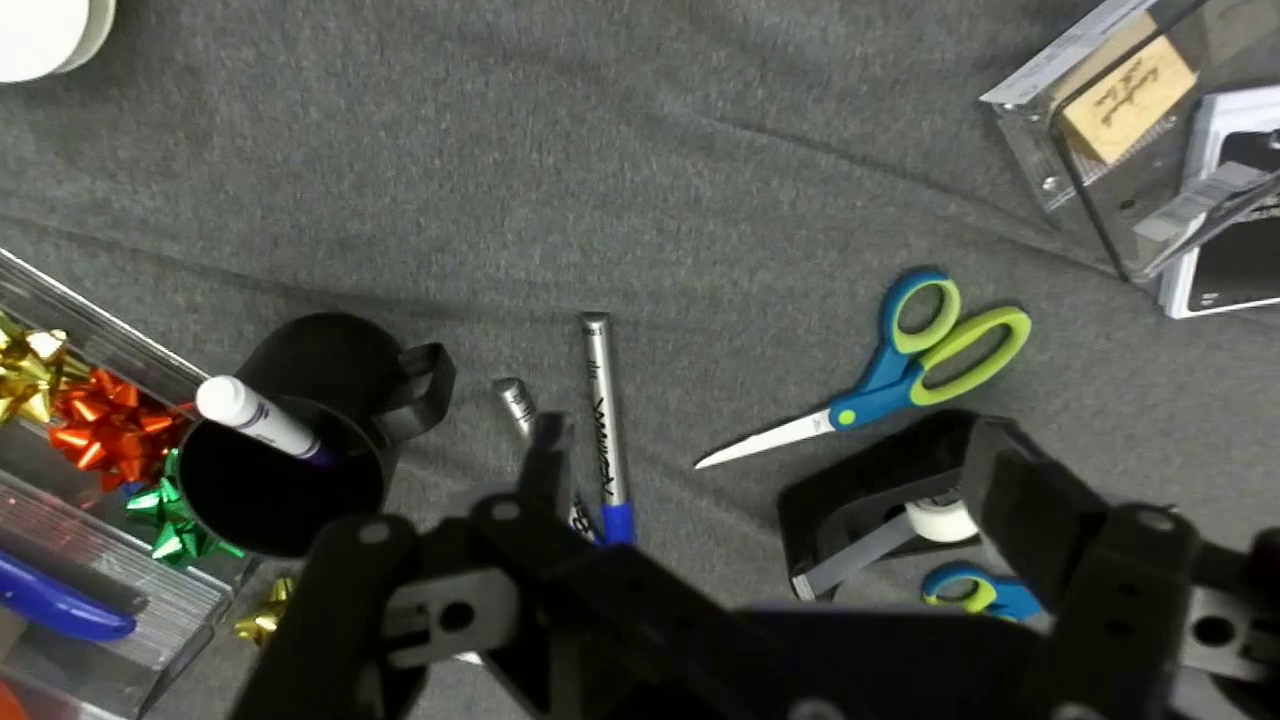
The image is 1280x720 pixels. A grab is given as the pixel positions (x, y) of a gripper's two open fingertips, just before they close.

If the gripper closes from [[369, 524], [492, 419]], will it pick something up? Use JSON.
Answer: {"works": false, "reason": "slips"}

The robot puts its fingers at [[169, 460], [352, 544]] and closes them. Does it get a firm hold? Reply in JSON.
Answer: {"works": false, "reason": "off_balance"}

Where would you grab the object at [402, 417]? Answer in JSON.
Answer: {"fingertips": [[185, 421], [379, 505]]}

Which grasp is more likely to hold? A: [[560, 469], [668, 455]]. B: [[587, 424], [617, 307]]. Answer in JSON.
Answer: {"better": "A", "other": "finger_hits_object"}

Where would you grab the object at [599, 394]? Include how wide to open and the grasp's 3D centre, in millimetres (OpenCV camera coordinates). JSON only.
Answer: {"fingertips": [[577, 425], [641, 418]], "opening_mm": 37, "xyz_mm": [-18, 34, 424]}

